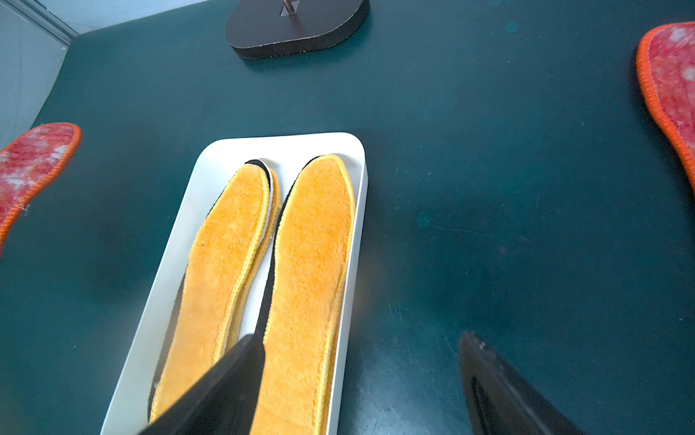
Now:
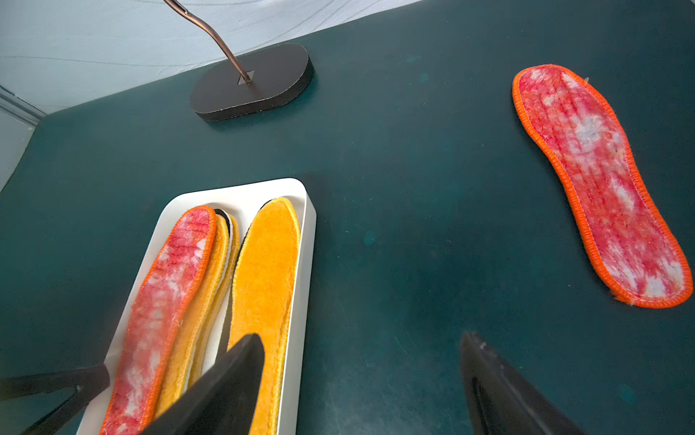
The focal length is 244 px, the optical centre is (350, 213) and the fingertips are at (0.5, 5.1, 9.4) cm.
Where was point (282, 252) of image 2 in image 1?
[332, 218]
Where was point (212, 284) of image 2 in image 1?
[253, 242]
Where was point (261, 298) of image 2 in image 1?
[307, 265]
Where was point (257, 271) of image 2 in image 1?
[303, 235]
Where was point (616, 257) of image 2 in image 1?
out of view
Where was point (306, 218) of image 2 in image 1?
[362, 182]
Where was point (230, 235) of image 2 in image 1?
[271, 190]
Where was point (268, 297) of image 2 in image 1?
[316, 266]
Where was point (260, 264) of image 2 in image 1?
[306, 227]
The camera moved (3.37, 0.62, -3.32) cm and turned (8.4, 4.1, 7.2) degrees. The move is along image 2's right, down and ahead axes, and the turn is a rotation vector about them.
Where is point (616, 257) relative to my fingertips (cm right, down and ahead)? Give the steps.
Match in image 1: out of view, so can't triangulate
Depth by eye ≈ 19.1 cm
Right of the camera ≈ 20.9 cm
Down from the camera ≈ 3.3 cm
From the fingertips = (right, down, depth) - fingertips = (20.9, 3.3, 19.1) - (0.5, 5.1, 9.4) = (20.4, -1.8, 9.7) cm
If I closed now, would that point be between the fingertips? no
